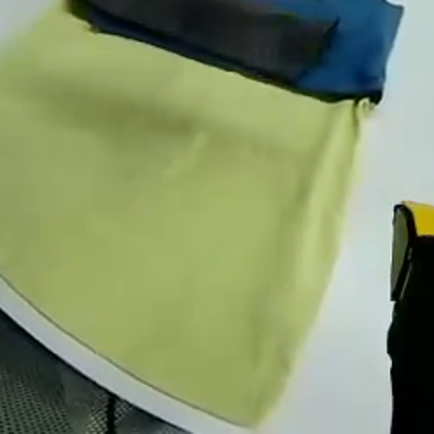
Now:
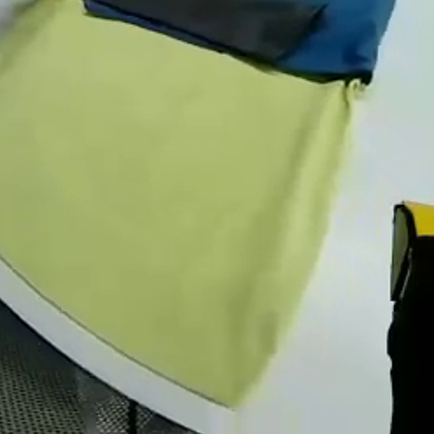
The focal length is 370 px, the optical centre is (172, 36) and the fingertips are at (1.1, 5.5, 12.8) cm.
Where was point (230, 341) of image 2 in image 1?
[245, 363]
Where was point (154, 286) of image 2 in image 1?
[161, 304]
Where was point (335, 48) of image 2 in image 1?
[345, 66]
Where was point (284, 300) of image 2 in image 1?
[298, 321]
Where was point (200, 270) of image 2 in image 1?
[210, 289]
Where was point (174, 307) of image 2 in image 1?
[186, 329]
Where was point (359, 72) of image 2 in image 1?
[369, 92]
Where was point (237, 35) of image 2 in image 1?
[249, 53]
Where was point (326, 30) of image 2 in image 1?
[336, 48]
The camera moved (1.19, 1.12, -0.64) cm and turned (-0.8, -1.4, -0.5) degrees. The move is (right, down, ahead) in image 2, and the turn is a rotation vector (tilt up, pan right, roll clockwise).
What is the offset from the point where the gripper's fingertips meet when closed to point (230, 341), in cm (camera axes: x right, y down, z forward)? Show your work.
In image 1: (245, 363)
Lens distortion: too large to triangulate
Estimated depth ≈ 14.9 cm
Right of the camera ≈ 3.2 cm
Down from the camera ≈ 16.7 cm
Offset = (right, down, depth) - fingertips = (3.2, 16.7, 14.9) - (1.1, 5.5, 12.8) = (2.1, 11.2, 2.1) cm
Between the fingers? no
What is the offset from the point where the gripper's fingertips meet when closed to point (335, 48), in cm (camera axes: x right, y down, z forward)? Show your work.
In image 1: (345, 66)
Lens distortion: too large to triangulate
Estimated depth ≈ 28.9 cm
Right of the camera ≈ 13.6 cm
Down from the camera ≈ 1.0 cm
Offset = (right, down, depth) - fingertips = (13.6, 1.0, 28.9) - (1.1, 5.5, 12.8) = (12.5, -4.5, 16.1) cm
Between the fingers? no
